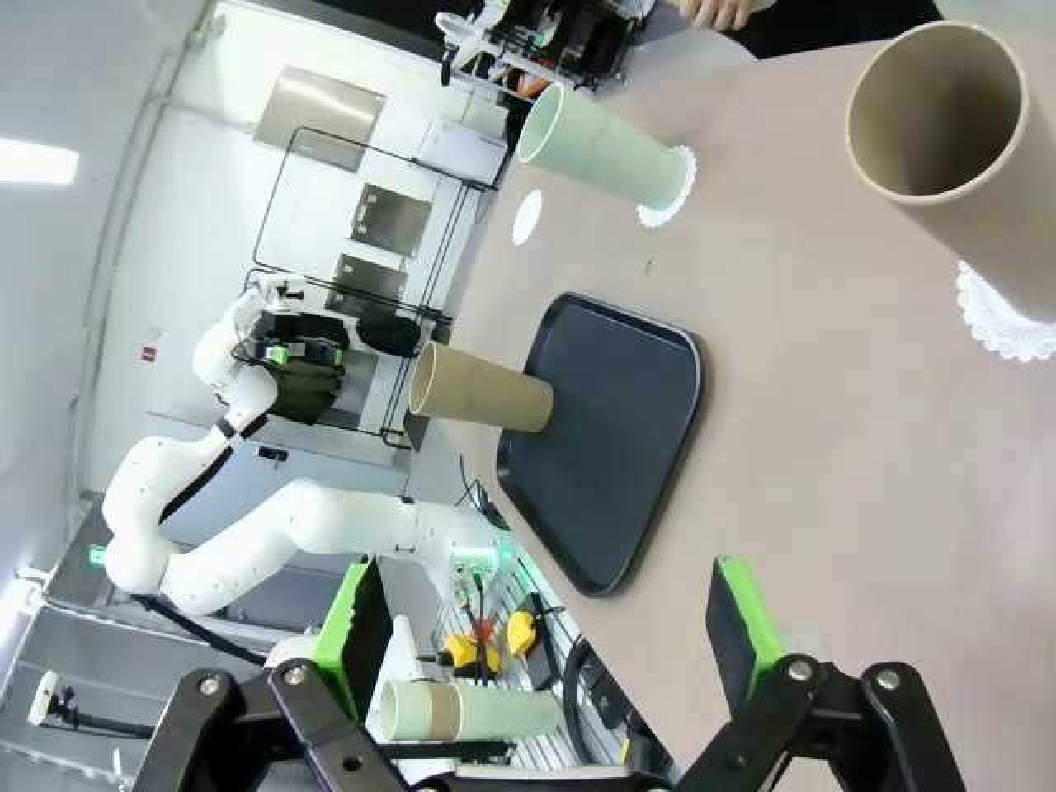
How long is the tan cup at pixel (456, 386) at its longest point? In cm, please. roughly 16.8 cm
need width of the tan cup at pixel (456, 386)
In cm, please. roughly 6.8 cm
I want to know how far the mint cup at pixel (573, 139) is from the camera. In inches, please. roughly 20.1 in
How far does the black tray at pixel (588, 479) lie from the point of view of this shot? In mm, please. roughly 616 mm
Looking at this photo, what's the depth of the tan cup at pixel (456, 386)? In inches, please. roughly 25.5 in
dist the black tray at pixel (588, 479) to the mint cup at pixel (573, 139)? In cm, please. roughly 33.9 cm
